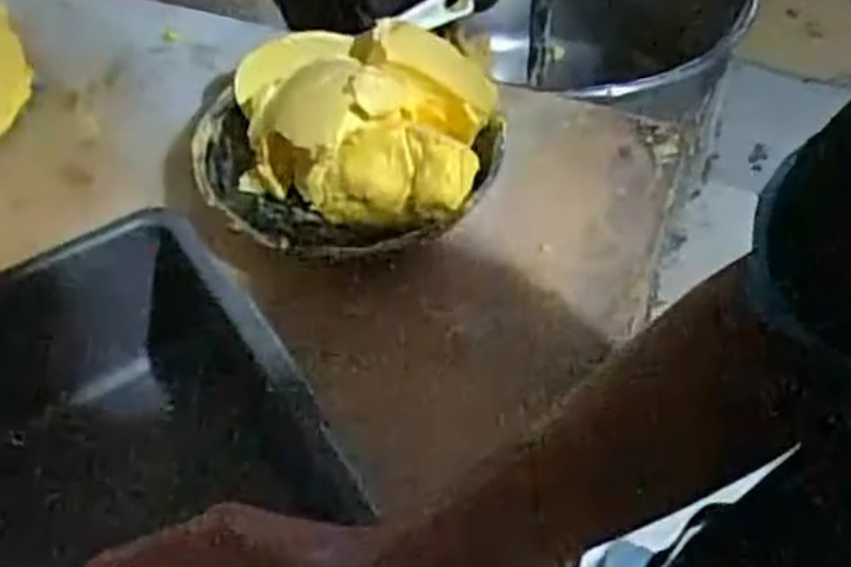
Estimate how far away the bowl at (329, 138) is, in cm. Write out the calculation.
Endpoints: (192, 138), (504, 138)
Physical size ≈ 25.5 cm
Size in pixels = 504 - 192 = 312 px
Focal length ≈ 970 px
Depth = focal length · physical size / size in pixels = 970 · 25.5 / 312 = 79.3 cm
